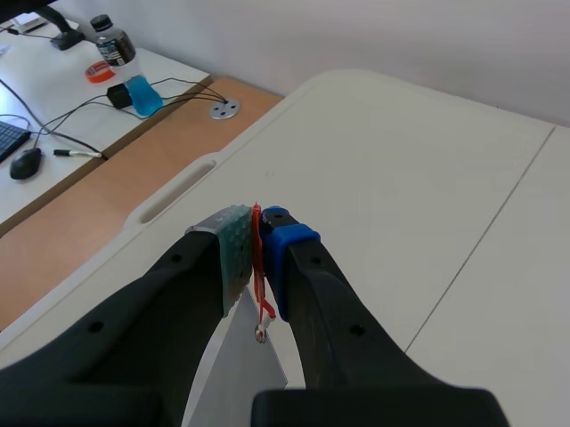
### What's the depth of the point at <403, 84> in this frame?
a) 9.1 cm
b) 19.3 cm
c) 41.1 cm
c)

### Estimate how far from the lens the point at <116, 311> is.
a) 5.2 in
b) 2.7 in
b)

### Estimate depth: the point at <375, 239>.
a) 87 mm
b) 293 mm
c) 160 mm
b)

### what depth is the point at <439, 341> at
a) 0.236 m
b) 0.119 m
a)

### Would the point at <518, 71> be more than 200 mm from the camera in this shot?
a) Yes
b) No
a)

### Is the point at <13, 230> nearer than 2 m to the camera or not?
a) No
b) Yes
b)

